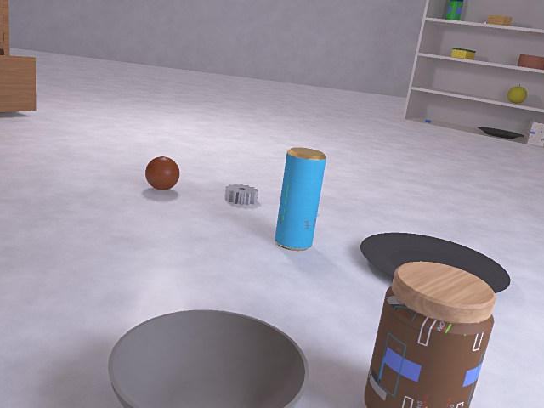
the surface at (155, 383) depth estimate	403 mm
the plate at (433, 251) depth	762 mm
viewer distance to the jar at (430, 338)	354 mm
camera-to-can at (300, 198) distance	683 mm
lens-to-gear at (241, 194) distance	865 mm
